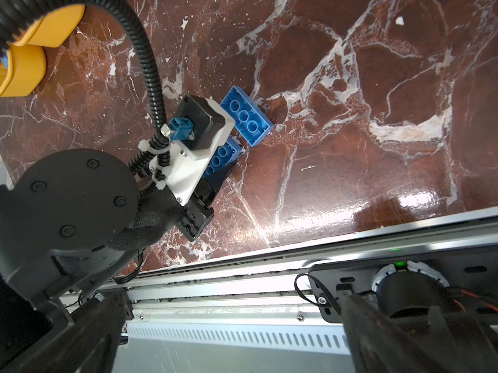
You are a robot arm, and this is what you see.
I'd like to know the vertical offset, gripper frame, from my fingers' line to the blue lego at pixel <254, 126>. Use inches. Up by 0.7 inches
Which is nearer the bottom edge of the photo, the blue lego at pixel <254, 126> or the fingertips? The fingertips
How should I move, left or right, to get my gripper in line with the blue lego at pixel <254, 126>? Right
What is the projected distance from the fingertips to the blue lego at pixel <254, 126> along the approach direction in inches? 7.9 inches
